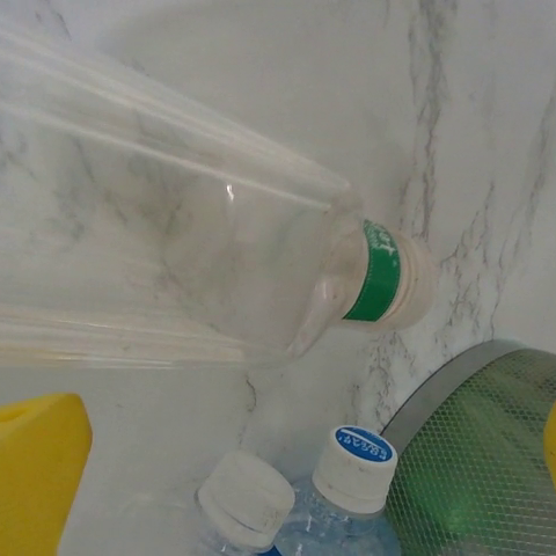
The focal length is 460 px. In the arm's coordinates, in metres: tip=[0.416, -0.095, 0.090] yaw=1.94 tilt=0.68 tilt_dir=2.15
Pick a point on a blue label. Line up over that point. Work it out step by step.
Blue label: at (359, 440)
Where the gripper would land: (174, 296)
Offset right in the image ~ 0.059 m
Offset up in the image ~ -0.071 m
Image right, in the arm's axes = (cos(yaw), sin(yaw)) = (cos(1.94), sin(1.94)) = (-0.361, 0.933)
Image up, in the arm's axes = (-sin(yaw), cos(yaw)) = (-0.933, -0.361)
Move = offset right * image right + offset up * image up = 0.059 * (-0.361, 0.933) + (-0.071) * (-0.933, -0.361) = (0.045, 0.081) m
Target = tip + move = (0.416, -0.095) + (0.045, 0.081) = (0.461, -0.014) m
Distance to move = sqrt(0.045**2 + 0.081**2) = 0.093 m
Lined up to begin with (within 0.02 m)? 0.093 >= 0.02, so no
